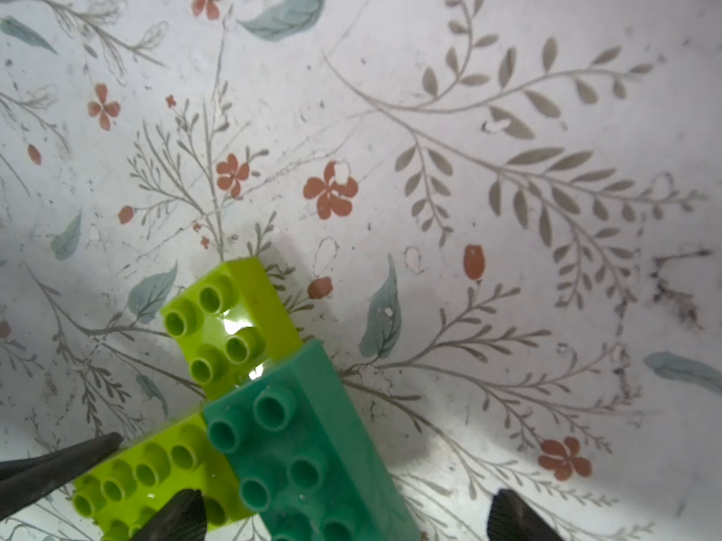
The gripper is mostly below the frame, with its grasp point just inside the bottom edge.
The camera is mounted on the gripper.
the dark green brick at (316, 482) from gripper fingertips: 0.7 in
